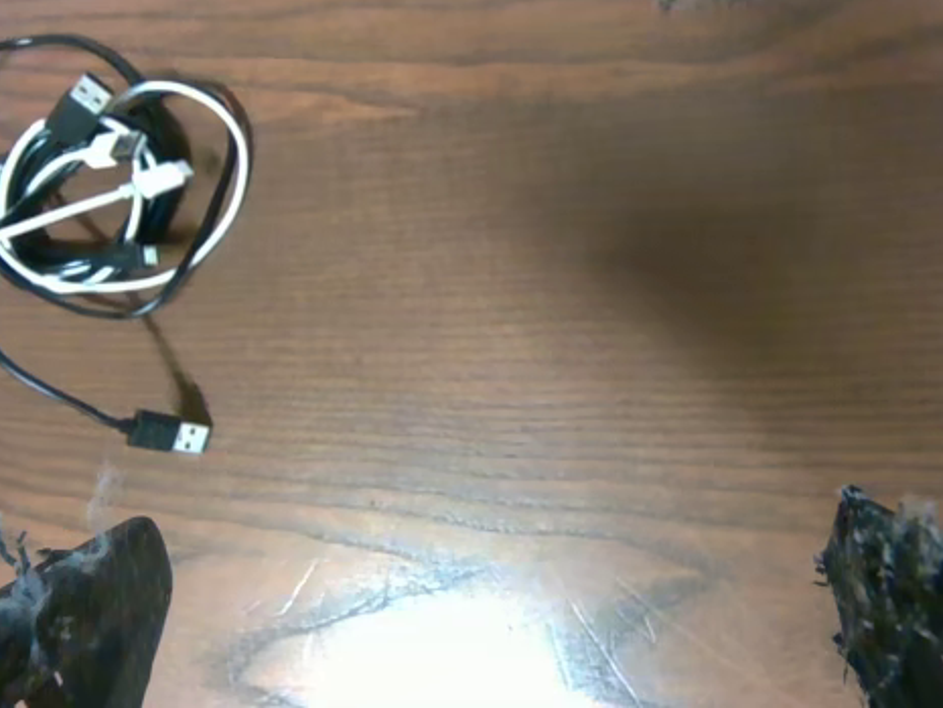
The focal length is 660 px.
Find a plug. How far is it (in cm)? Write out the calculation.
Location: (163, 433)
Endpoints: (133, 427), (207, 440)
Apparent span = √((207 - 133)² + (440 - 427)²) = 75 px
Actual span ≈ 3.0 cm
Depth = focal length · actual span / apparent span = 660 · 3.0 / 75 = 26.4 cm
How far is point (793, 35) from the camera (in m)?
0.247
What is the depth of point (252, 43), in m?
0.287
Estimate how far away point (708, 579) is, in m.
0.229
